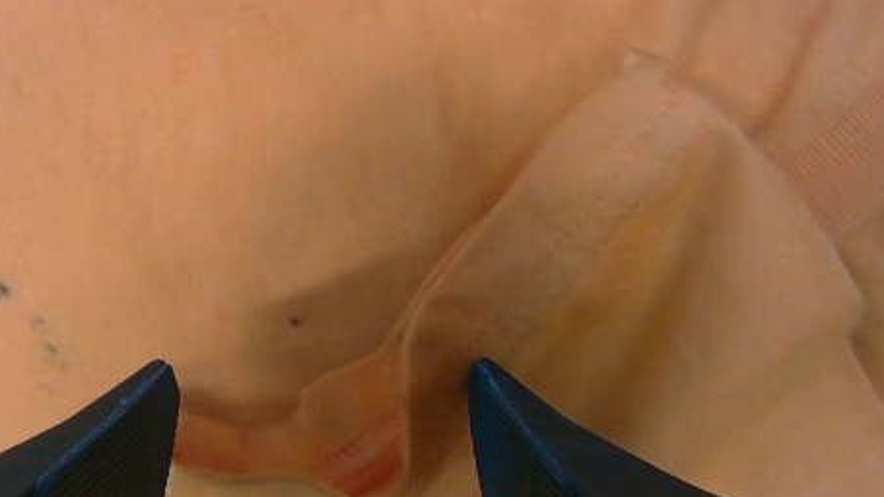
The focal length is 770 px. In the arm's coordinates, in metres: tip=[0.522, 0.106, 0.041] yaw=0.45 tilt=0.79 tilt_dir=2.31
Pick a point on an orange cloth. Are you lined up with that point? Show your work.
Orange cloth: pixel (325, 107)
Spot straight below the gripper: (344, 357)
Offset right in the picture ≈ -0.002 m
Offset up in the picture ≈ 0.053 m
Picture right, in the arm's axes = (cos(yaw), sin(yaw)) = (cos(0.45), sin(0.45)) = (0.900, 0.435)
Picture up, in the arm's axes = (-sin(yaw), cos(yaw)) = (-0.435, 0.900)
Move = offset right × picture right + offset up × picture up = -0.002 × (0.900, 0.435) + 0.053 × (-0.435, 0.900) = (-0.025, 0.047) m
New position = tip + move = (0.522, 0.106) + (-0.025, 0.047) = (0.497, 0.153) m
Distance to move = √((-0.025)² + 0.047²) = 0.053 m
Lined up (within 0.02 m)? 0.053 ≥ 0.02, so no
